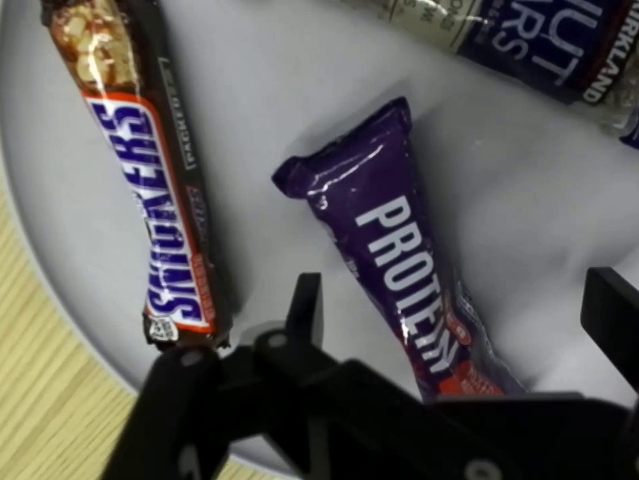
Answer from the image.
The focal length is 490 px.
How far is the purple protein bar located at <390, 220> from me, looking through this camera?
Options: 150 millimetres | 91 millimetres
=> 150 millimetres
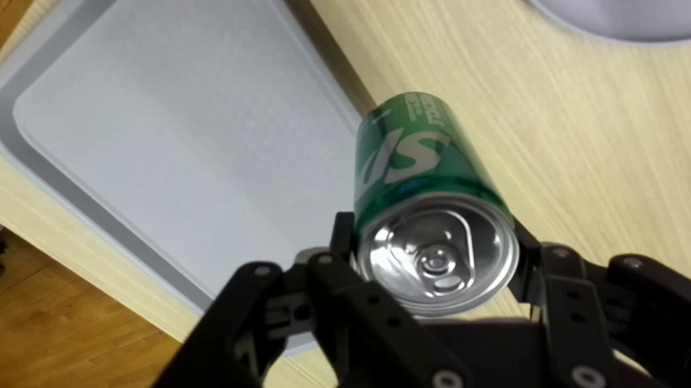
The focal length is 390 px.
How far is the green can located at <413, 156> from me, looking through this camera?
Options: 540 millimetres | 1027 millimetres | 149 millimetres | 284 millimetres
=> 149 millimetres
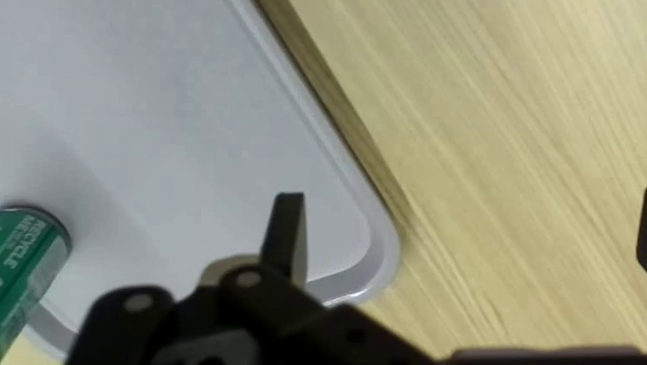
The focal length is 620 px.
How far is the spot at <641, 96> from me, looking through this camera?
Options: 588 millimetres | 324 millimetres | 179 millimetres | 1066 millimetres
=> 324 millimetres
